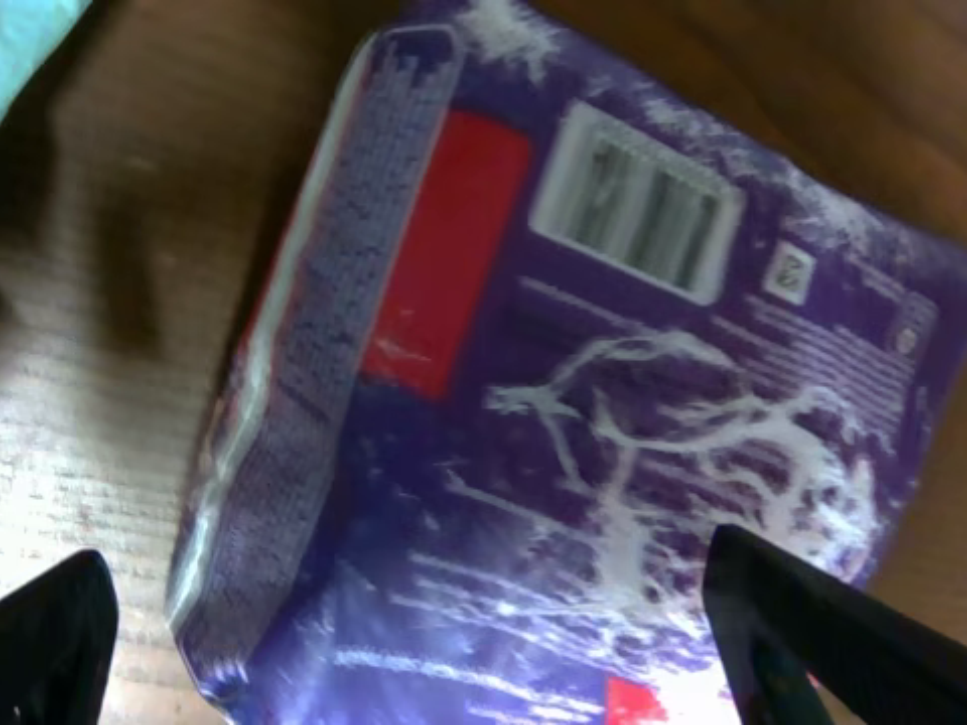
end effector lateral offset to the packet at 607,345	3.1 cm to the right
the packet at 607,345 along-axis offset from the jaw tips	1.5 cm
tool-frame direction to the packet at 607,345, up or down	up
